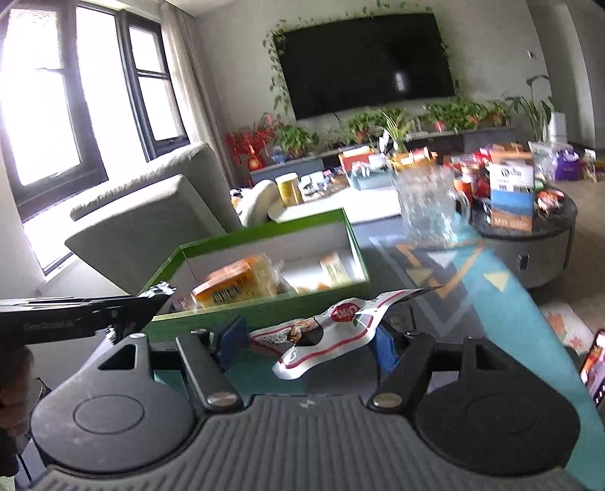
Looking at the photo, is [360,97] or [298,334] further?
[360,97]

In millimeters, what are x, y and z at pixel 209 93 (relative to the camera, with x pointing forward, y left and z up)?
(2290, 924, 1517)

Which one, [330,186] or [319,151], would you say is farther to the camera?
[319,151]

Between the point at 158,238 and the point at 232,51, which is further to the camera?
the point at 232,51

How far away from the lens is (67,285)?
0.922 metres

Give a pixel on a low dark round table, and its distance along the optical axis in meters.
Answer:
(529, 234), 0.629 meters

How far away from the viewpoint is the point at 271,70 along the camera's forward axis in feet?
7.452

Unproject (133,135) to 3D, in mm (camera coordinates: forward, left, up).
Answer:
(1649, 1253, 844)

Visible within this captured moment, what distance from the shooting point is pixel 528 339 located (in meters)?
0.184

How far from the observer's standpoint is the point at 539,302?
0.757m

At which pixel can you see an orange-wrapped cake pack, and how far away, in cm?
(235, 284), 25.8 cm

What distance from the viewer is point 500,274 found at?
273 millimetres

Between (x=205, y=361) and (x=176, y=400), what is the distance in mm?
23

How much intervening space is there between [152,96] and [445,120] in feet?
8.572

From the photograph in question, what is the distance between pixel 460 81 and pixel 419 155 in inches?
79.31

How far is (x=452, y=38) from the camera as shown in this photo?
1878 mm

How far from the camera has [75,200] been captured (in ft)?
2.447

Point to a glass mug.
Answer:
(427, 204)

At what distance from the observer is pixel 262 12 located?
1974 mm

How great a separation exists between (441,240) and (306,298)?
0.766 feet
